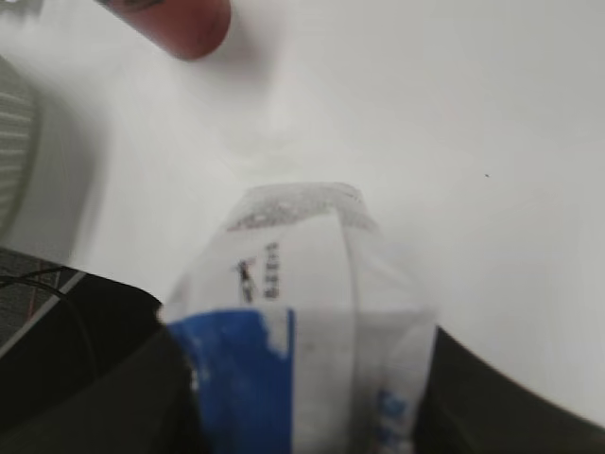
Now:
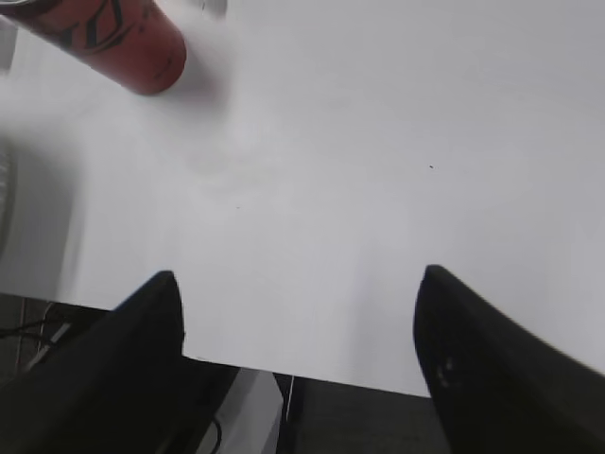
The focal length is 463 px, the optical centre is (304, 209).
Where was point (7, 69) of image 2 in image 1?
[37, 15]
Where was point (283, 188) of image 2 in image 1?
[316, 177]
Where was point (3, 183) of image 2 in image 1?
[26, 135]
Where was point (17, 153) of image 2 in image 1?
[43, 105]
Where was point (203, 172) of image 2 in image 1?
[234, 150]
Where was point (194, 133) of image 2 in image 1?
[229, 107]
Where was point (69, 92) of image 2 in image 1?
[103, 45]
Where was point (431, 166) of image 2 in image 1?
[481, 174]
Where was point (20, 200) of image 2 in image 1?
[42, 155]
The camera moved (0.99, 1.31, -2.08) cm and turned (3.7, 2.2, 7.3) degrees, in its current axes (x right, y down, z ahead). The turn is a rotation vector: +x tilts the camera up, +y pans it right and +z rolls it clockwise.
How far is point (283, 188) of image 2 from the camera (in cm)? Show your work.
Same point in image 1: (316, 177)
Lens distortion: small
Corrected for the turn = (316, 177) rotated by (-3.7, -2.2, -7.3) degrees = (296, 207)
Shift in y = 207 − 188 = 19 px
Pixels from centre = 207 − 209 = -2 px
Depth = (focal length × move down − pixels from centre × move ahead) ÷ shift = (463 × 1.31 − (-2) × (-2.08)) ÷ 19 = (606.53 − 4.16) ÷ 19 = 602.37 ÷ 19 = 31.7 cm
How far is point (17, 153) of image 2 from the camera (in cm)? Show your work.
Same point in image 1: (43, 105)
Lens distortion: small
Corrected for the turn = (43, 105) rotated by (-3.7, -2.2, -7.3) degrees = (12, 169)
Shift in y = 169 − 153 = 16 px
Pixels from centre = 169 − 209 = -40 px
Depth = (focal length × move down − pixels from centre × move ahead) ÷ shift = (463 × 1.31 − (-40) × (-2.08)) ÷ 16 = (606.53 − 83.2) ÷ 16 = 523.33 ÷ 16 = 32.7 cm
